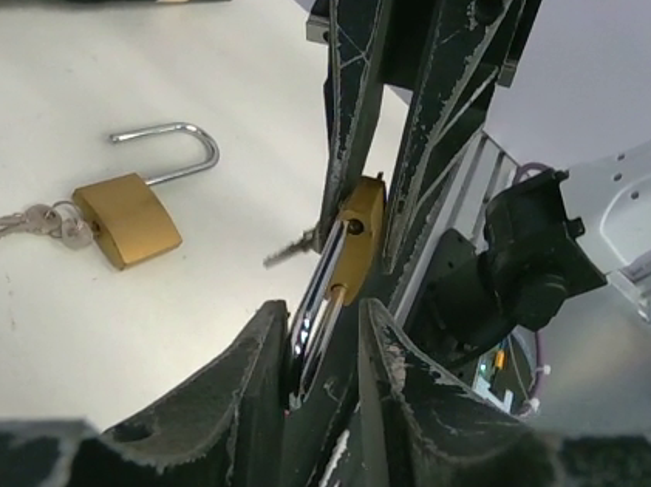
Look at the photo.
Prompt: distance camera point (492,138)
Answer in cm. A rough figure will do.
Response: 73 cm

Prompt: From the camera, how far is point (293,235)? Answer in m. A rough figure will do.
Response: 0.46 m

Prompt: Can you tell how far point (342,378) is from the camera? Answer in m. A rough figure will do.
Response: 0.43 m

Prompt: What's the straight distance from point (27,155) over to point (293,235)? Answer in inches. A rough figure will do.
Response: 7 in

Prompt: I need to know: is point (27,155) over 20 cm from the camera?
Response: yep

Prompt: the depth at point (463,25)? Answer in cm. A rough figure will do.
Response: 16 cm

